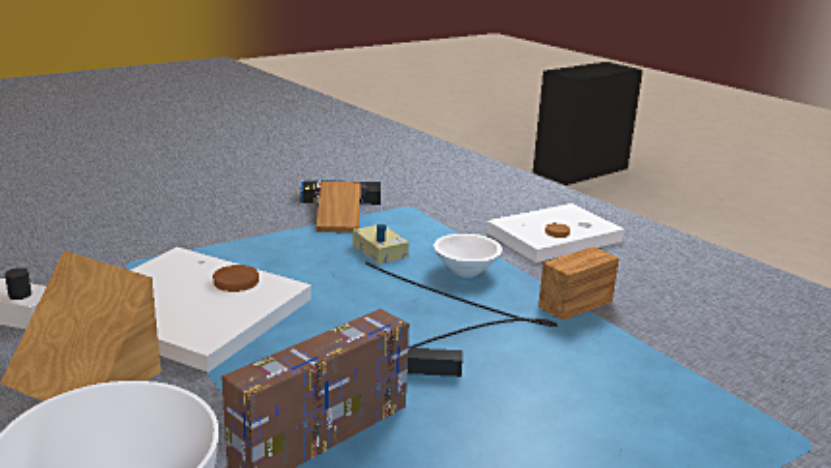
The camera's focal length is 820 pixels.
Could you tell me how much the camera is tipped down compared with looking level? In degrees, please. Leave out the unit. 23
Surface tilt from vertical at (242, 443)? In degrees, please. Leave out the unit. 0
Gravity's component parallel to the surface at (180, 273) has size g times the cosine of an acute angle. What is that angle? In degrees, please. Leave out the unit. 90
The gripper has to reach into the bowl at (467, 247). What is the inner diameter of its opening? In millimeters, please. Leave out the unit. 76
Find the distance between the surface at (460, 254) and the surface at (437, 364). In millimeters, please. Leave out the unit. 268
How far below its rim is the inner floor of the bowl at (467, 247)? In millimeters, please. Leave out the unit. 28
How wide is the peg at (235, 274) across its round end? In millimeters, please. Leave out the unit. 52
